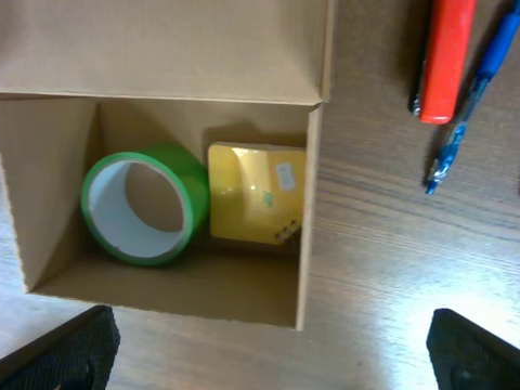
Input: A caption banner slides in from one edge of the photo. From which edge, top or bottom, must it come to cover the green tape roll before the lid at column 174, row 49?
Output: bottom
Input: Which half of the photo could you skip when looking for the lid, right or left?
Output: right
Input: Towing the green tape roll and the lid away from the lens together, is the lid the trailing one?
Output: yes
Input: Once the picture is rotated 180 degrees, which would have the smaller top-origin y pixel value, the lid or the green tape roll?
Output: the green tape roll
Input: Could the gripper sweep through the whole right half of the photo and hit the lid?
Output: no
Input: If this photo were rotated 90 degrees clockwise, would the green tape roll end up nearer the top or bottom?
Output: top
